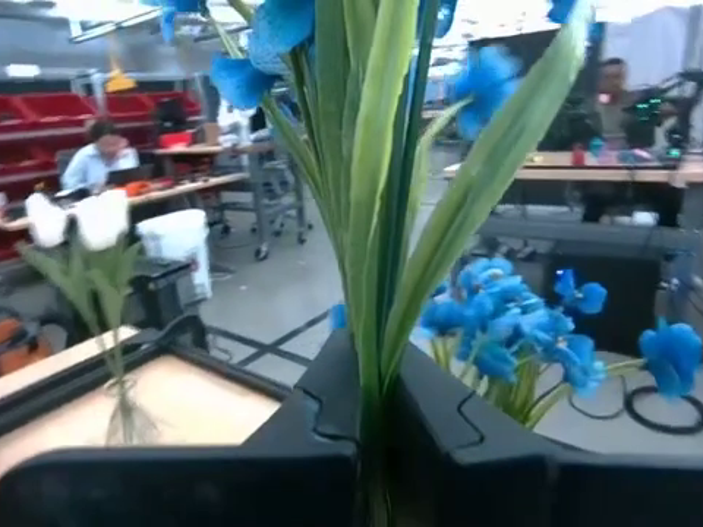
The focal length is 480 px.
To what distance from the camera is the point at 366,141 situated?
0.273 feet

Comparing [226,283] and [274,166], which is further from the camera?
[274,166]

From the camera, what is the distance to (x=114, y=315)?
18.03 inches

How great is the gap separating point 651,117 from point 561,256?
899mm

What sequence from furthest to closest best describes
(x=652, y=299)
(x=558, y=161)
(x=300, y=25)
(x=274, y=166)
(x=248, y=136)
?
(x=274, y=166), (x=248, y=136), (x=558, y=161), (x=652, y=299), (x=300, y=25)

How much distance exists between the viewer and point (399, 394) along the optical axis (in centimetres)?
8.0

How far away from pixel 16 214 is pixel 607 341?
132.97 inches

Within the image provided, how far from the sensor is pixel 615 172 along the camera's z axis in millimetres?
2274

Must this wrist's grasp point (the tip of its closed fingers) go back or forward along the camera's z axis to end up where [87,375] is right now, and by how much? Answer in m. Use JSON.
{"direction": "forward", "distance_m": 0.623}

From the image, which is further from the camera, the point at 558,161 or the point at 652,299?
the point at 558,161

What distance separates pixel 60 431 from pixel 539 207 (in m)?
2.73

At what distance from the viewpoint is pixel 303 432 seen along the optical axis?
0.06 metres

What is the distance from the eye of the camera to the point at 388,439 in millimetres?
86

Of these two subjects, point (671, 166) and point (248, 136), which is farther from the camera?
point (248, 136)

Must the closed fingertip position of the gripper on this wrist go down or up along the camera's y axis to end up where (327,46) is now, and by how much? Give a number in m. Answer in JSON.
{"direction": "up", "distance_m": 0.060}

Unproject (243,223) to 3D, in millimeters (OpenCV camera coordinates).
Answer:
(-1141, -423, 4938)

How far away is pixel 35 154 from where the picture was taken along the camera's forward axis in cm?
368.0

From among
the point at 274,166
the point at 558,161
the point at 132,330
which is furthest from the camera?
the point at 274,166

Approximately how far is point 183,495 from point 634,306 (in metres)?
2.55

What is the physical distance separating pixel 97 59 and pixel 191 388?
4.62 m

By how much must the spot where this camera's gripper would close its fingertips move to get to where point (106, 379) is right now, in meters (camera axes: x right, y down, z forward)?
(-0.399, 0.168, 0.625)

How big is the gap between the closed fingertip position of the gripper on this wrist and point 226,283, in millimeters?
3569

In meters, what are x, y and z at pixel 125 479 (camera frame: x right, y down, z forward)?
(-0.017, 0.016, 0.034)

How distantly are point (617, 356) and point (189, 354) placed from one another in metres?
2.16

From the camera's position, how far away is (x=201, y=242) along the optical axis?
312.2 centimetres

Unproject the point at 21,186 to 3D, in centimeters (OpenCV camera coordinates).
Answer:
(-258.3, -60.1, 354.4)

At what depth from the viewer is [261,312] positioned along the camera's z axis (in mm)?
3016
